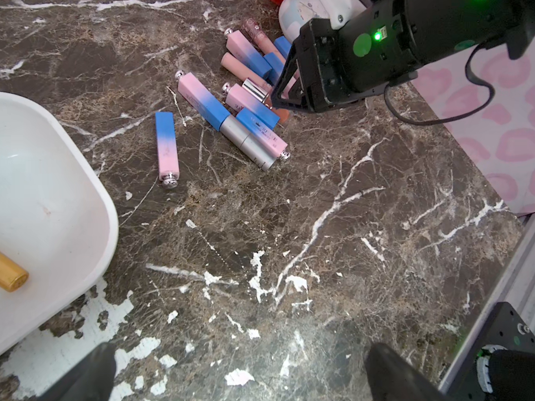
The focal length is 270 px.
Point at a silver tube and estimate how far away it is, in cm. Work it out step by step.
Position in the image: (235, 132)
Endpoints: (223, 121), (272, 164)
Size in pixels = √((272 - 223)² + (164 - 121)²) = 65 px
Real size ≈ 7.3 cm
Depth = focal length · real size / size in pixels = 270 · 7.3 / 65 = 30.3 cm
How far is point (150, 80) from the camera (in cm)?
31.9
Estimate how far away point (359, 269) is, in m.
0.321
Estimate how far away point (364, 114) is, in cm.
41.1
